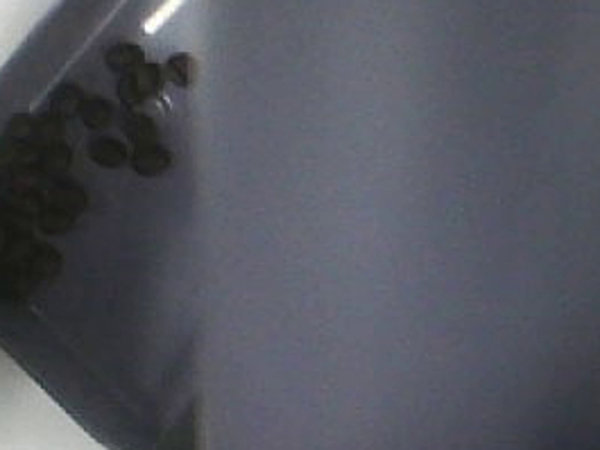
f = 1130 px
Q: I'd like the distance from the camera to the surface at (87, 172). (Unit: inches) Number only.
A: 12.5
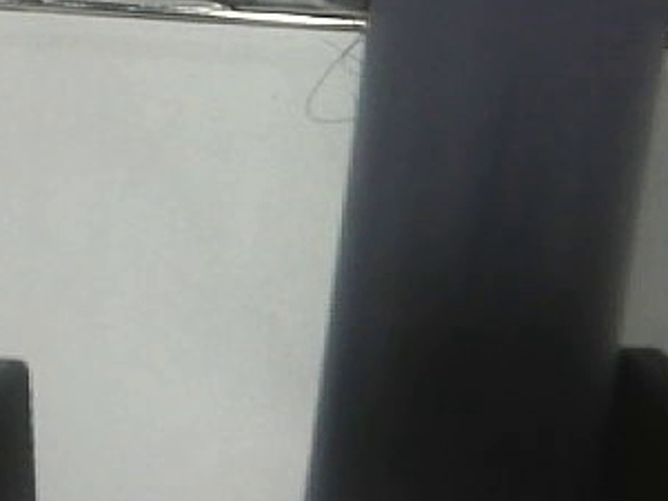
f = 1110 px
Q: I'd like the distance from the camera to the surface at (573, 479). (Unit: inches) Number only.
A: 4.4
